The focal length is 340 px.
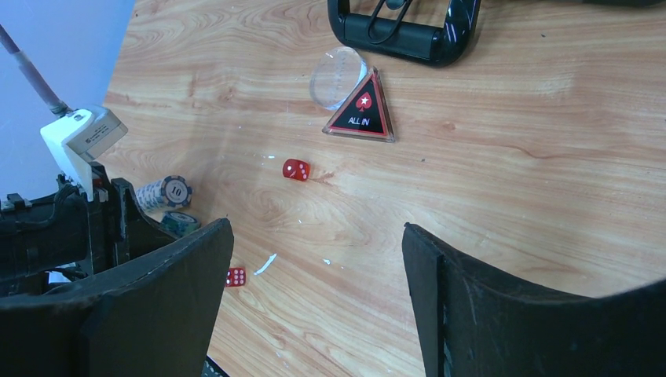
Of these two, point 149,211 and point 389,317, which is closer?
point 389,317

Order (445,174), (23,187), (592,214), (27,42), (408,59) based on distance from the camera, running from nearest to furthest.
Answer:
(592,214) → (445,174) → (408,59) → (27,42) → (23,187)

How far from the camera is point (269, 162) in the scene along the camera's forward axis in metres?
0.34

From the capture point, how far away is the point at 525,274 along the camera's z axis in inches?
7.65

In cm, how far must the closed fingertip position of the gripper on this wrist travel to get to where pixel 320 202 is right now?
14.4

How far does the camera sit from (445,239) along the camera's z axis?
225mm

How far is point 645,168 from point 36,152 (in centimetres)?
84.8

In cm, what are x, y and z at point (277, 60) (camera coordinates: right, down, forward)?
(-5.7, -13.8, 36.8)

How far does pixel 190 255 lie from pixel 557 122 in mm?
213

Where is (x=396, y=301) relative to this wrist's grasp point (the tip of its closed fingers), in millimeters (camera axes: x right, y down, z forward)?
(53, 63, 87)

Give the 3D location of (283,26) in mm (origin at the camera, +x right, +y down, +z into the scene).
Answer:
(-52, -179, 374)

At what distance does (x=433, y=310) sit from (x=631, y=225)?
143 mm

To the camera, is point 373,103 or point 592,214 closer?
point 592,214

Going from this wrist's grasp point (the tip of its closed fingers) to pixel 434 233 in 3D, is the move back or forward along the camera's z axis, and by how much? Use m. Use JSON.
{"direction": "forward", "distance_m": 0.081}

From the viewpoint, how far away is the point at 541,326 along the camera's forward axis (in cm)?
5.0

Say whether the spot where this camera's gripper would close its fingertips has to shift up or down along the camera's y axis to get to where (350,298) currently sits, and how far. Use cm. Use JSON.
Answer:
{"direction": "down", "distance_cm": 6.7}

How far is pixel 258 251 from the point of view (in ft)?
1.07

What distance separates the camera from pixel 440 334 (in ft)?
0.32

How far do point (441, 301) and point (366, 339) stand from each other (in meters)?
0.17

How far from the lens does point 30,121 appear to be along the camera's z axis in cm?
60.9

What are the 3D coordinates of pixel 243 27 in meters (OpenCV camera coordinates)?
(-0.108, -0.199, 0.419)

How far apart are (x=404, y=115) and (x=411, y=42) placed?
0.05 metres

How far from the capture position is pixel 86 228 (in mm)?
270

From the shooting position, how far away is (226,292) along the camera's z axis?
1.116 ft

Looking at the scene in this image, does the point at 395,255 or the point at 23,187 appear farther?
the point at 23,187

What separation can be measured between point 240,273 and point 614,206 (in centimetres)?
29.1

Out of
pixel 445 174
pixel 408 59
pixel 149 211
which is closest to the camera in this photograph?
pixel 445 174
